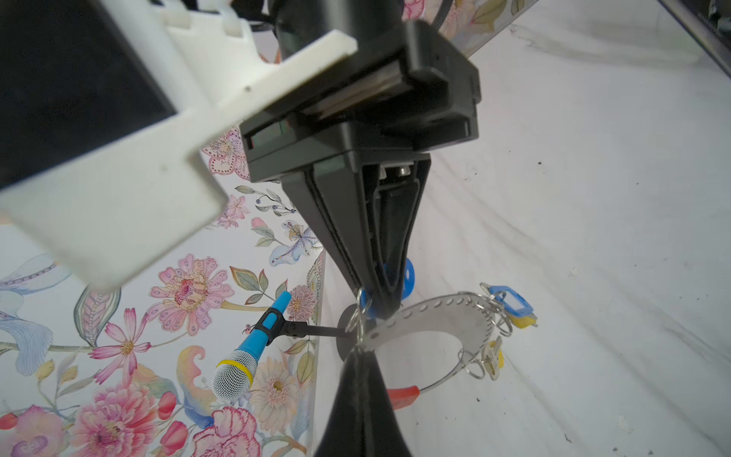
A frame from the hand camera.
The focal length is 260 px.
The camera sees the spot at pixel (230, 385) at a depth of 32.5 cm.
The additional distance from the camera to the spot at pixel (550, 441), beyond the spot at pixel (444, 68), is 19.7 cm.
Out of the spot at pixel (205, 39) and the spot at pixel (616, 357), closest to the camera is the spot at pixel (205, 39).
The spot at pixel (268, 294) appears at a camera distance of 64.7 cm.
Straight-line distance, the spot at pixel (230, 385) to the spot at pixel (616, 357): 43.5 cm.
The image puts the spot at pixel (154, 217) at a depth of 4.9 cm.
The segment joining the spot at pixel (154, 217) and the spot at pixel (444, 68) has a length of 8.4 cm.
